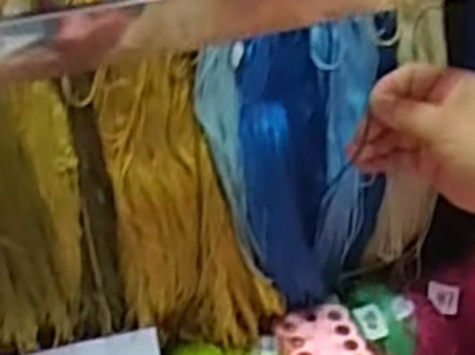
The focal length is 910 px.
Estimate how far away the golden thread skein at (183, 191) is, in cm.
62.0
